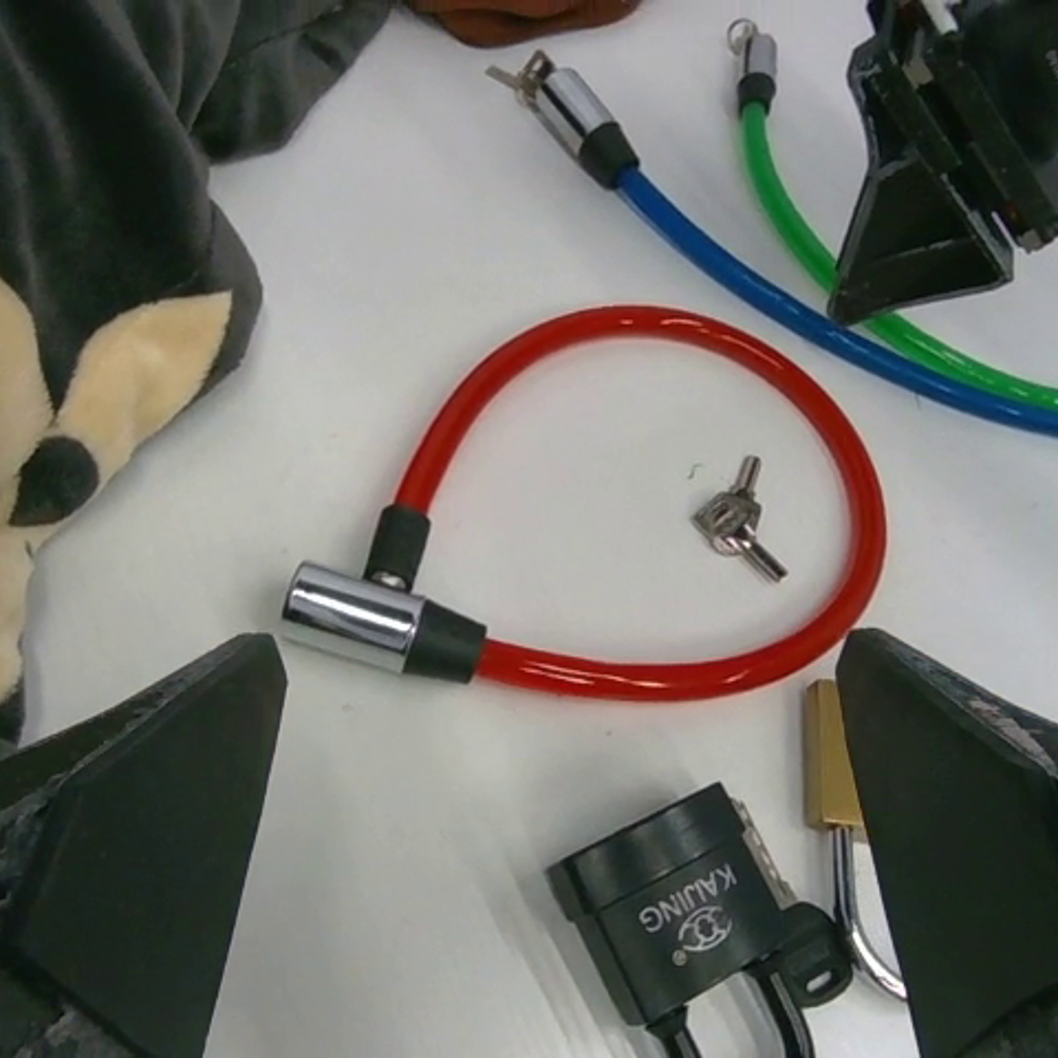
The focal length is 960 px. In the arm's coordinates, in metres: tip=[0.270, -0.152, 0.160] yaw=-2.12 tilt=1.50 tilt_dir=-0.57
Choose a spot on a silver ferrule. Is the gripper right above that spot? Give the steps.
Silver ferrule: at (355, 618)
Spot straight below the gripper: (425, 895)
Gap right in the picture ≈ -0.030 m
Gap up in the picture ≈ 0.072 m
Picture right, in the arm's axes = (cos(yaw), sin(yaw)) = (cos(-2.12), sin(-2.12)) = (-0.522, -0.853)
Picture up, in the arm's axes = (-sin(yaw), cos(yaw)) = (0.853, -0.522)
Move = gap right × picture right + gap up × picture up = -0.030 × (-0.522, -0.853) + 0.072 × (0.853, -0.522) = (0.077, -0.012) m
Goal = tip + move = (0.270, -0.152) + (0.077, -0.012) = (0.347, -0.164) m
Length of the move = √(0.077² + (-0.012)²) = 0.078 m
Lined up (within 0.02 m)? 0.078 ≥ 0.02, so no
